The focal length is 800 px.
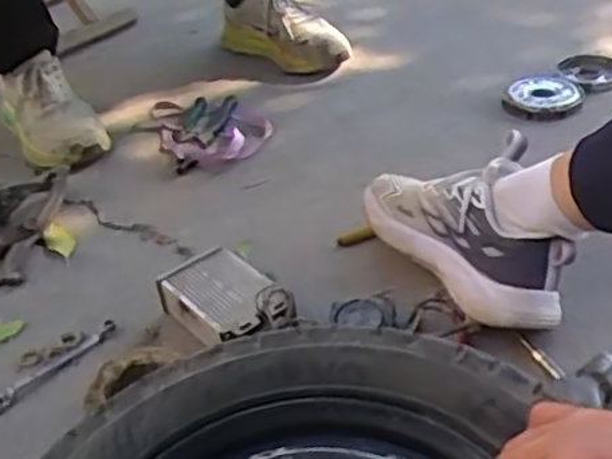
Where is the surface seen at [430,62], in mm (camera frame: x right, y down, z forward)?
(192, -258, 1241)

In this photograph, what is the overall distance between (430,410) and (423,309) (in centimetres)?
30.5

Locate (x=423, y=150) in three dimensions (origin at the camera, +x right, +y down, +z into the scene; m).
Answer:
(0.154, -0.103, 1.050)

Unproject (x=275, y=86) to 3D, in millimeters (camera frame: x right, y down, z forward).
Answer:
(-46, -216, 1213)

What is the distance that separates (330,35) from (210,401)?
834 millimetres

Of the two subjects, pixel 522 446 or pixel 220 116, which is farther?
pixel 220 116

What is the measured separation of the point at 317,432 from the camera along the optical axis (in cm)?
49.3

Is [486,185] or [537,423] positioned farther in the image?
[486,185]

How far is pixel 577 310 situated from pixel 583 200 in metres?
0.162

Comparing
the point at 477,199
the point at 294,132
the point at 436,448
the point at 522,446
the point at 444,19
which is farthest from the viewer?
the point at 444,19

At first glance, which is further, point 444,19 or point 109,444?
point 444,19

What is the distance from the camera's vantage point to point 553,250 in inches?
27.98

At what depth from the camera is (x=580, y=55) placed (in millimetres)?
1202

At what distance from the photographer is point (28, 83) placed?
3.538ft

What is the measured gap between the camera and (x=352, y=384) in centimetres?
49.2

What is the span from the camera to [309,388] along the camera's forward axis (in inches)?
19.44

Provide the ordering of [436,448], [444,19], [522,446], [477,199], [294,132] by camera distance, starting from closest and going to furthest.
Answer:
1. [522,446]
2. [436,448]
3. [477,199]
4. [294,132]
5. [444,19]

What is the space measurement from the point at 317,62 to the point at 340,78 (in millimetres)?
42

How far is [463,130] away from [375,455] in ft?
2.286

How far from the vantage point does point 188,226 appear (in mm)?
941

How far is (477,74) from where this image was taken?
1.205 meters

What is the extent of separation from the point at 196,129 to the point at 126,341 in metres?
0.393

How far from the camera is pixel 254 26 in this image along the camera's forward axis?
4.081 feet
